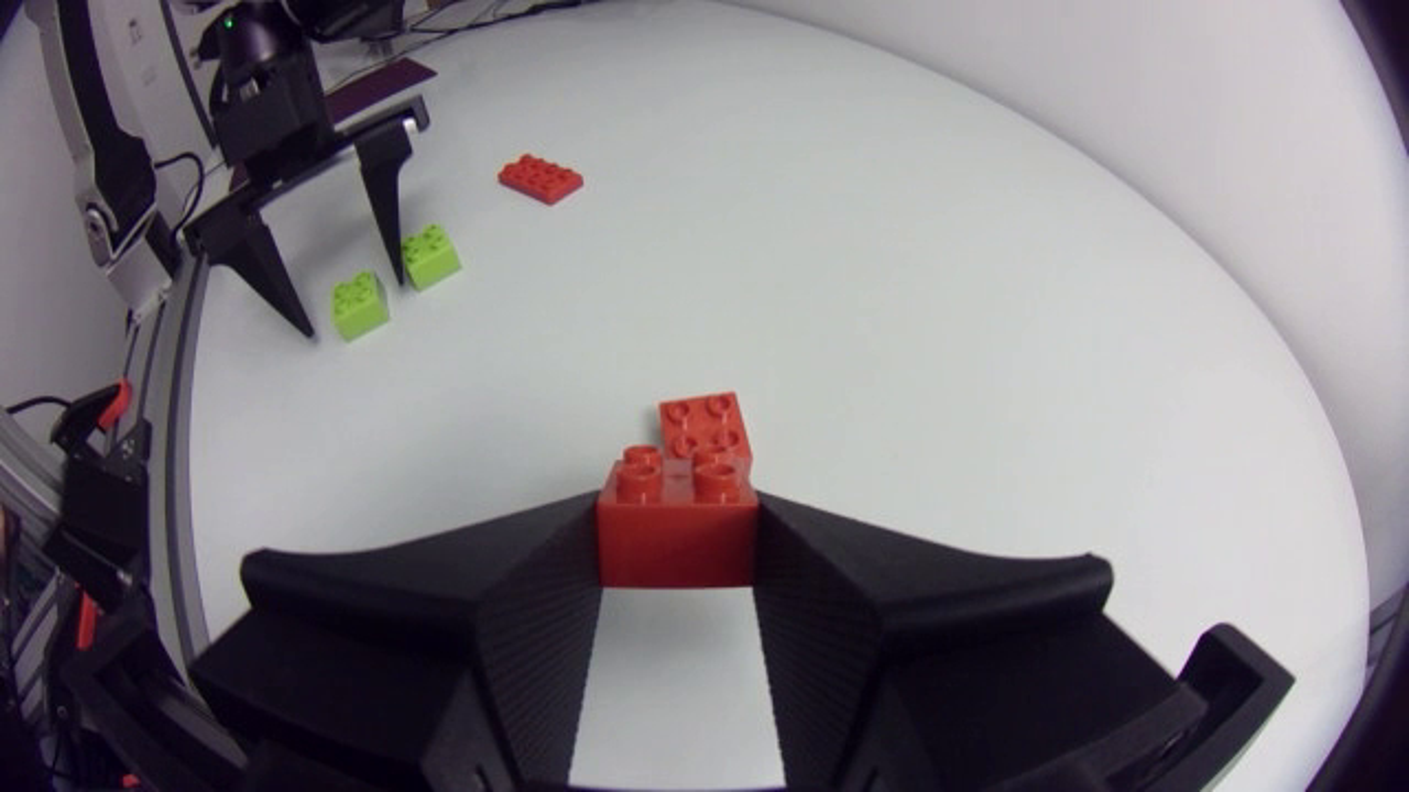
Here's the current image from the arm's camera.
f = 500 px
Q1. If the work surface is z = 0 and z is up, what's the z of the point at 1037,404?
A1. 0.0 centimetres

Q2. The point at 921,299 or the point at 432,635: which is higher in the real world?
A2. the point at 432,635

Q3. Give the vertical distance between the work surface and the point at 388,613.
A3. 14.4 centimetres

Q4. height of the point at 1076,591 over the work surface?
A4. 14.2 centimetres

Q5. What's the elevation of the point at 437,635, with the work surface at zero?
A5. 14.3 centimetres

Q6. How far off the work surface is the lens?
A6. 18.6 centimetres

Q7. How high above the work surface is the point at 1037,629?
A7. 13.9 centimetres

